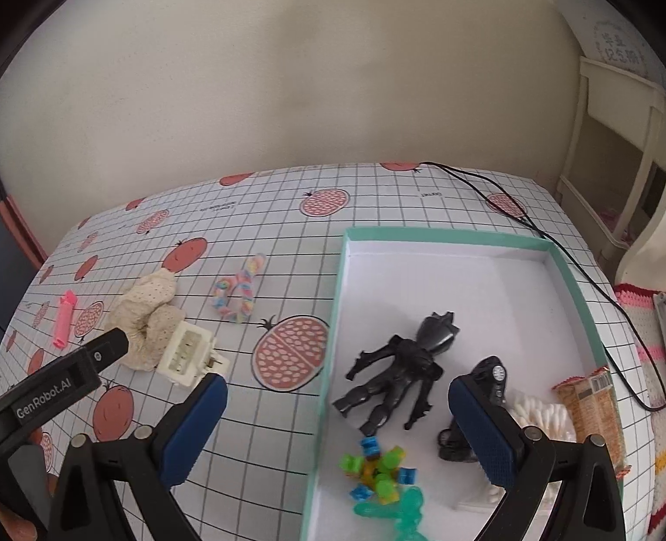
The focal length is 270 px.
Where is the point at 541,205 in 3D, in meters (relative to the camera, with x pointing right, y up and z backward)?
(0.319, 0.110, -0.314)

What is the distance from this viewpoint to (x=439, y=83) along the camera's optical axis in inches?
13.63

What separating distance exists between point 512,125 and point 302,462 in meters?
0.573

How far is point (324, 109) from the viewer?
1.358 feet

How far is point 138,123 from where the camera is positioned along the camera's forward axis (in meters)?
0.424

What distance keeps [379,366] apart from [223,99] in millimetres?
512

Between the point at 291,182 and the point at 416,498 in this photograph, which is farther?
the point at 291,182

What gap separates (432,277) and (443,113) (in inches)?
13.28

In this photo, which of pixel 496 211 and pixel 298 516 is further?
pixel 496 211

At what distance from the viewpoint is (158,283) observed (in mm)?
221

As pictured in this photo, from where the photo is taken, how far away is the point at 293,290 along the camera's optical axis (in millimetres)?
247

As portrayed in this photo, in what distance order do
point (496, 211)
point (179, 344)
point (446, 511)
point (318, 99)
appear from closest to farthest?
point (446, 511), point (179, 344), point (496, 211), point (318, 99)

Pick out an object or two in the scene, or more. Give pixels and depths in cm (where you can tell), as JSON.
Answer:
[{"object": "shallow box", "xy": [341, 295], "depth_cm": 21.3}, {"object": "plain cream wall", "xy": [287, 77], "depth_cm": 37.3}, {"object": "crocheted striped mat", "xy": [649, 321]}]

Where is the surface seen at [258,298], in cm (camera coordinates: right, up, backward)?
(-7.0, -2.6, -24.6)

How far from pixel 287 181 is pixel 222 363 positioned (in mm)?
306

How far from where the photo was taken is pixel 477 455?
6.6 cm

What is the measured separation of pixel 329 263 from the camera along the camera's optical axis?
26.7 cm

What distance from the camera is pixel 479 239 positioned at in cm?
23.7
